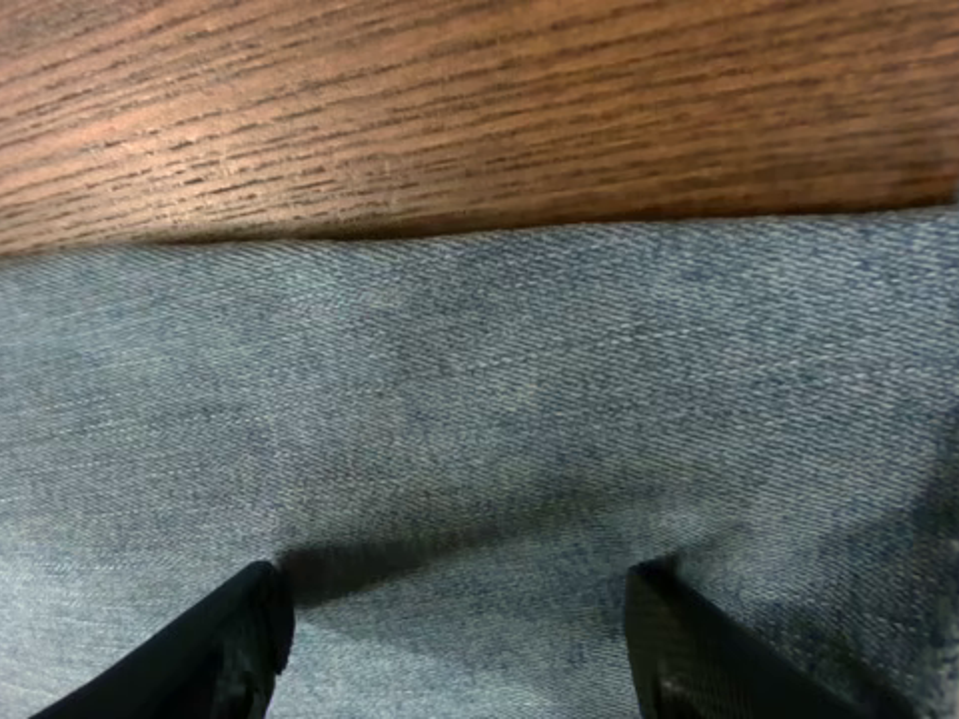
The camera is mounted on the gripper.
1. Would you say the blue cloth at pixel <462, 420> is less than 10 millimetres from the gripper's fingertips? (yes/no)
No.
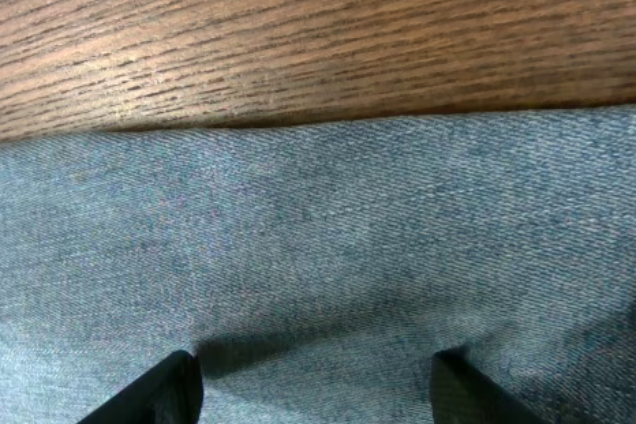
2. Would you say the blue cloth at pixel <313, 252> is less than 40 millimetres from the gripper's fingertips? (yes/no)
Yes.
